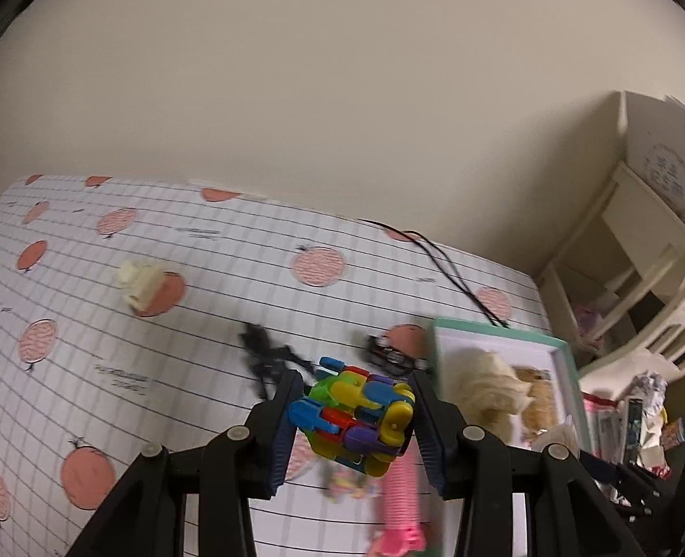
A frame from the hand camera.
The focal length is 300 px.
Prompt: Estimate how far from the lens point (262, 280) is. A rough figure will do. Don't use digits.
Response: thirty-four centimetres

Prompt: Next: point (593, 263) or point (151, 423), which is closer to the camera?
Response: point (151, 423)

Prompt: How far away does point (479, 302) sit from the point where this was shot? A rough figure will do. Don't use digits.
Response: thirty-nine centimetres

